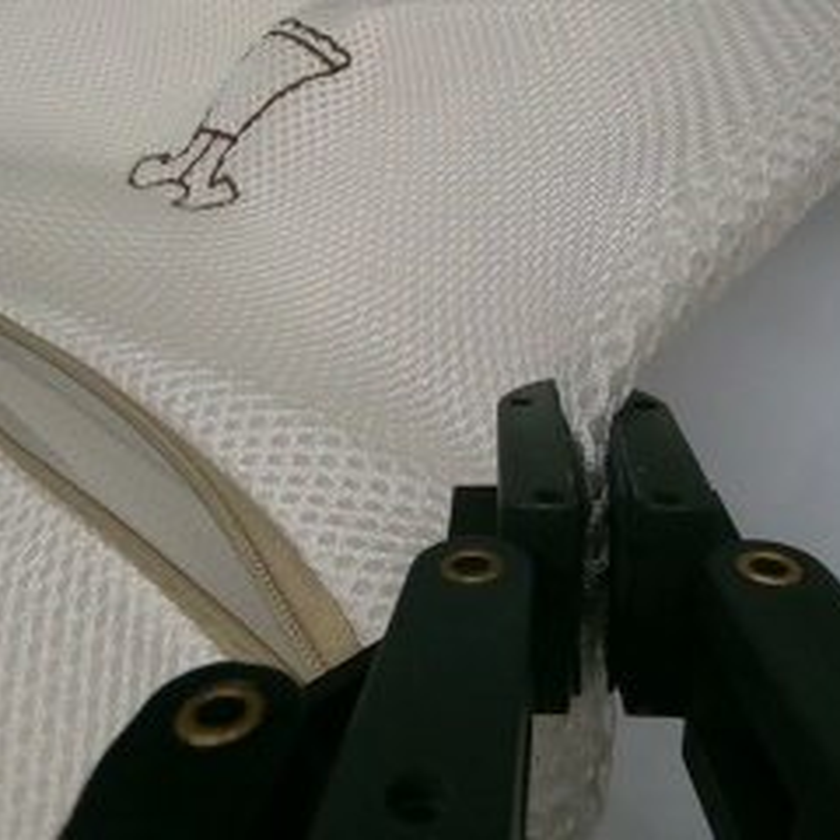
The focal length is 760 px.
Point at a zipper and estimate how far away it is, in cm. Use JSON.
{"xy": [92, 446], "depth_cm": 13.7}
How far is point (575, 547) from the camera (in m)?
0.078
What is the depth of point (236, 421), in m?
0.118
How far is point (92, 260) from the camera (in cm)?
19.8
